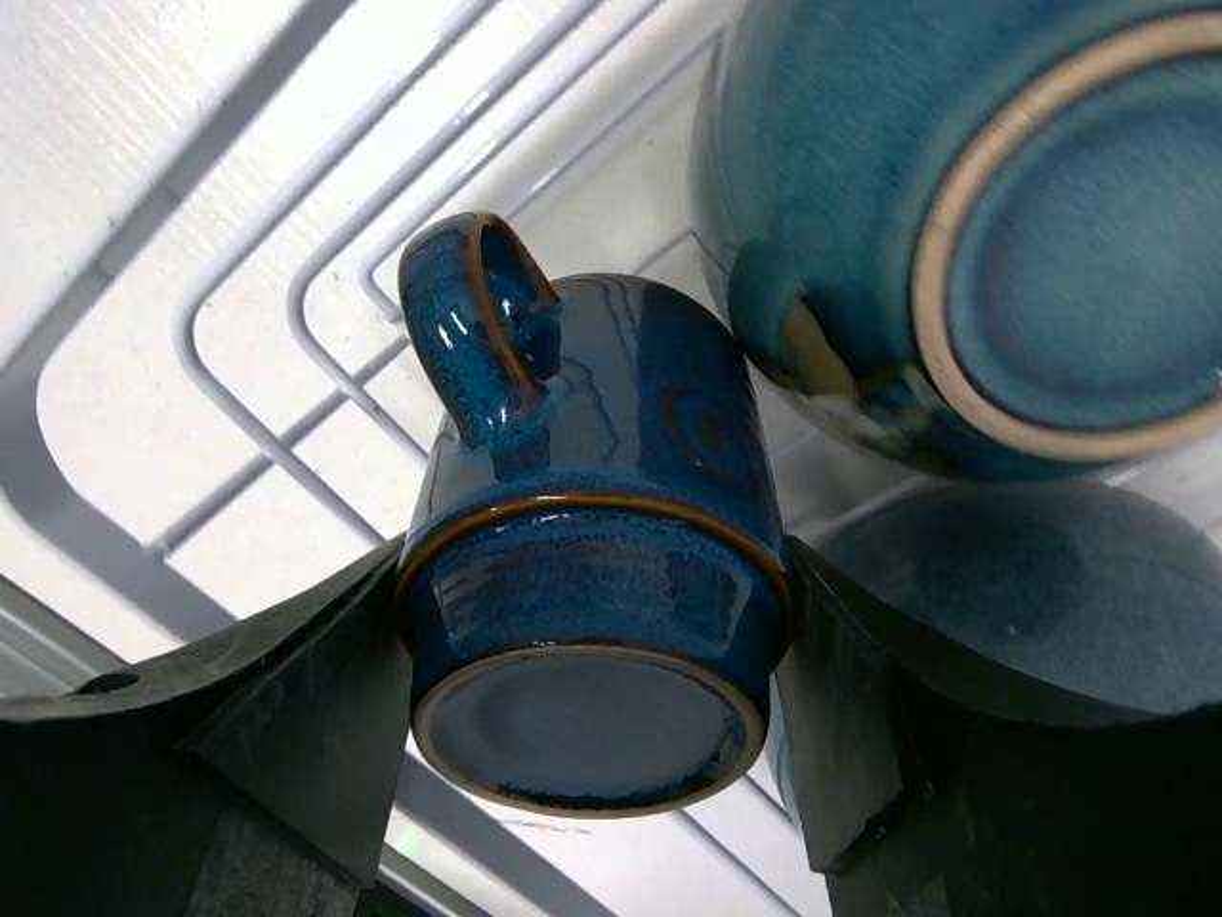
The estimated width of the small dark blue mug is 5.7 cm.
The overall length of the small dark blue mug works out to 9.9 cm.
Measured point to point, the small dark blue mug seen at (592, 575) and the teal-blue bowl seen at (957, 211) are 6.9 cm apart.
